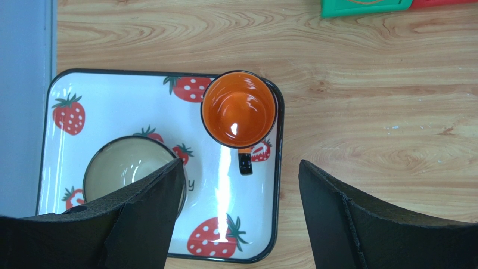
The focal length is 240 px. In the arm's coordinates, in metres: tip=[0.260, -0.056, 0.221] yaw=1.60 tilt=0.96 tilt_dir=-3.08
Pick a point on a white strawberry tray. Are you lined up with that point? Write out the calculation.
White strawberry tray: at (108, 105)
Going straight down, the gripper lands at: (247, 162)
Gap right in the image: about -0.216 m
Gap up in the image: about 0.084 m
Image right, in the arm's axes = (cos(yaw), sin(yaw)) = (cos(1.60), sin(1.60)) = (-0.029, 1.000)
Image up, in the arm's axes = (-sin(yaw), cos(yaw)) = (-1.000, -0.029)
Move = gap right * image right + gap up * image up = -0.216 * (-0.029, 1.000) + 0.084 * (-1.000, -0.029) = (-0.078, -0.218) m
New position = tip + move = (0.260, -0.056) + (-0.078, -0.218) = (0.182, -0.274) m
Length of the move = sqrt((-0.078)^2 + (-0.218)^2) = 0.232 m
Lined up (within 0.02 m)? 0.232 >= 0.02, so no
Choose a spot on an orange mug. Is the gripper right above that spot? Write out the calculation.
Orange mug: at (239, 102)
Going straight down, the gripper lands at: (247, 162)
Gap right in the image: about -0.013 m
Gap up in the image: about 0.086 m
Image right, in the arm's axes = (cos(yaw), sin(yaw)) = (cos(1.60), sin(1.60)) = (-0.029, 1.000)
Image up, in the arm's axes = (-sin(yaw), cos(yaw)) = (-1.000, -0.029)
Move = gap right * image right + gap up * image up = -0.013 * (-0.029, 1.000) + 0.086 * (-1.000, -0.029) = (-0.086, -0.015) m
New position = tip + move = (0.260, -0.056) + (-0.086, -0.015) = (0.174, -0.071) m
Length of the move = sqrt((-0.086)^2 + (-0.015)^2) = 0.087 m
Lined up (within 0.02 m)? 0.087 >= 0.02, so no
